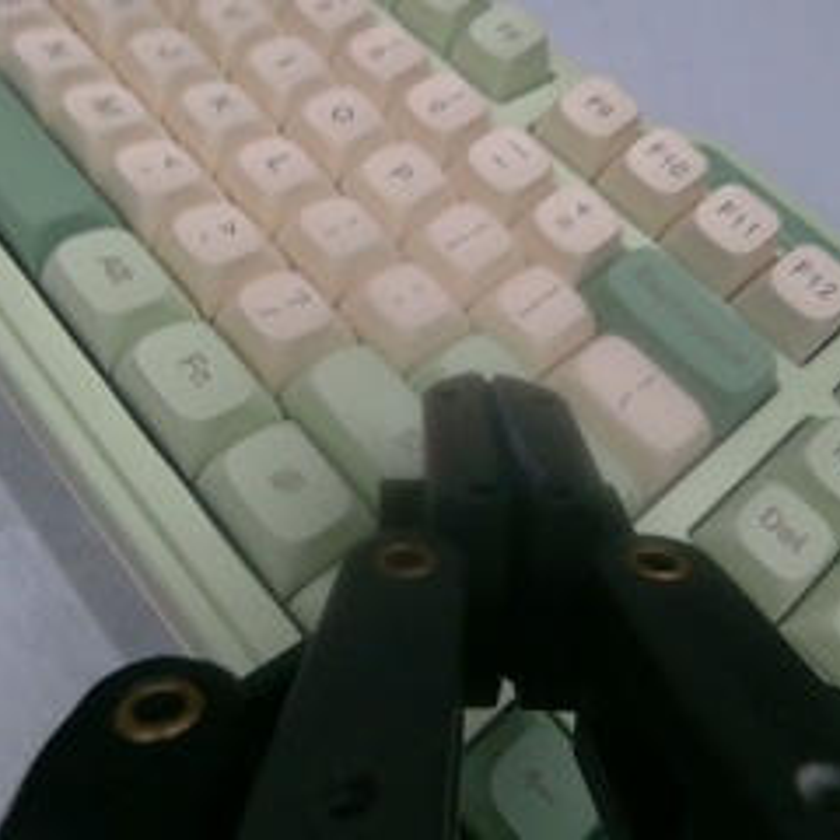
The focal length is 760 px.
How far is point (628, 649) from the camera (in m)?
0.07
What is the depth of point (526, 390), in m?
0.10
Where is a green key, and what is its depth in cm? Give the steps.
Location: (362, 411)
Edge pixels: (327, 453), (403, 386)
Size in the image = √((403 − 327)² + (453 − 386)²) = 101 px
Real size ≈ 1.6 cm
Depth = focal length × real size ÷ size in the image = 760 × 1.6 ÷ 101 = 12.0 cm
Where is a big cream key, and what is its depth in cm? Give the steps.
Location: (631, 404)
Edge pixels: (582, 352), (684, 467)
Size in the image = √((684 − 582)² + (467 − 352)²) = 154 px
Real size ≈ 2.6 cm
Depth = focal length × real size ÷ size in the image = 760 × 2.6 ÷ 154 = 12.8 cm
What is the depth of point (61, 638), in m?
0.12
